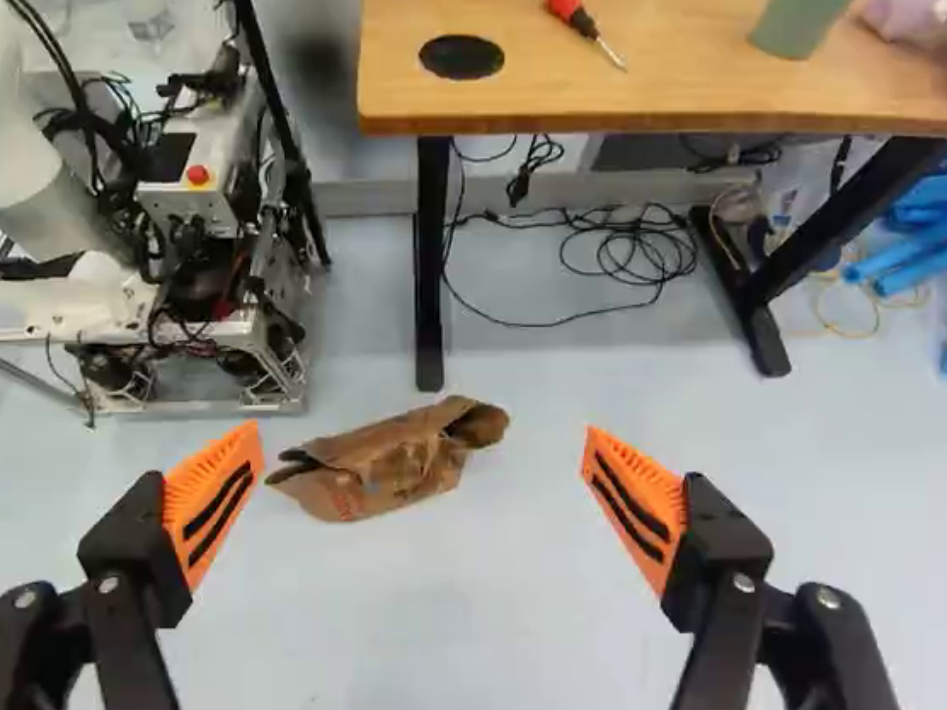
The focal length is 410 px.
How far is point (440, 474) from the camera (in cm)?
80.1
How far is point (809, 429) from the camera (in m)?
0.97
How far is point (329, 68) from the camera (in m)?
0.92
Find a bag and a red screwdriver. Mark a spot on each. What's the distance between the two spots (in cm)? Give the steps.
Bag: pixel (394, 463), depth ≈ 67.9 cm
Red screwdriver: pixel (564, 2), depth ≈ 47.7 cm
Difference across the image ≈ 64.0 cm
Depth difference = 67.9 - 47.7 = 20.2 cm
Straight-line distance = sqrt(difference across the image^2 + depth difference^2) = sqrt(64.0^2 + 20.2^2) = 67.1 cm
